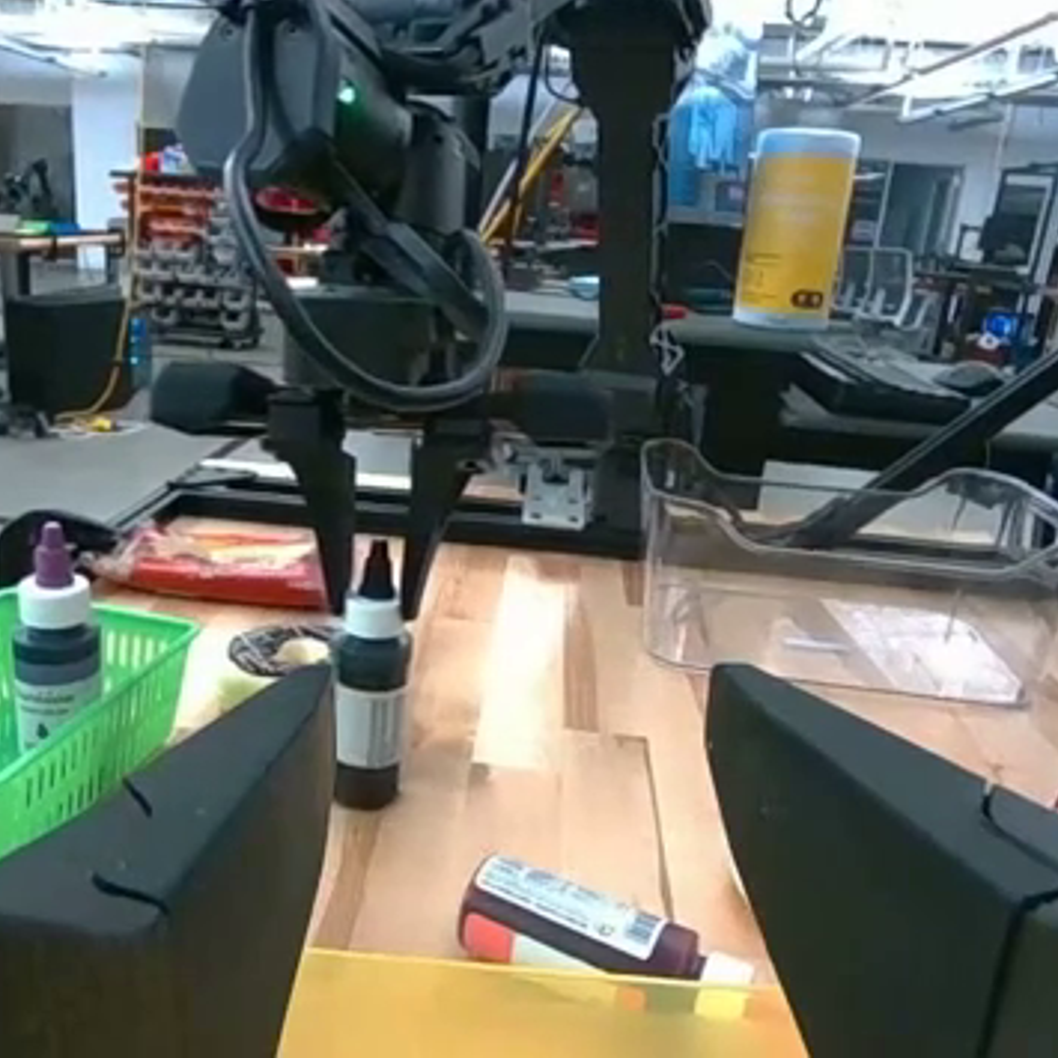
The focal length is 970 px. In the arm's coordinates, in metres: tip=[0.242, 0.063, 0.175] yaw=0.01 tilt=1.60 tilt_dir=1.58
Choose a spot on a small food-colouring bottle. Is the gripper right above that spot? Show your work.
Small food-colouring bottle: at (368, 701)
Spot straight below the gripper: below the image
Error right in the image ~ -0.036 m
Error up in the image ~ 0.267 m
Image right, in the arm's axes = (cos(yaw), sin(yaw)) = (cos(0.01), sin(0.01)) = (1.000, 0.010)
Image up, in the arm's axes = (-sin(yaw), cos(yaw)) = (-0.010, 1.000)
Move = error right * image right + error up * image up = -0.036 * (1.000, 0.010) + 0.267 * (-0.010, 1.000) = (-0.039, 0.267) m
Target = tip + move = (0.242, 0.063) + (-0.039, 0.267) = (0.203, 0.330) m
Distance to move = sqrt((-0.039)**2 + 0.267**2) = 0.270 m
Lined up (within 0.02 m)? 0.270 >= 0.02, so no
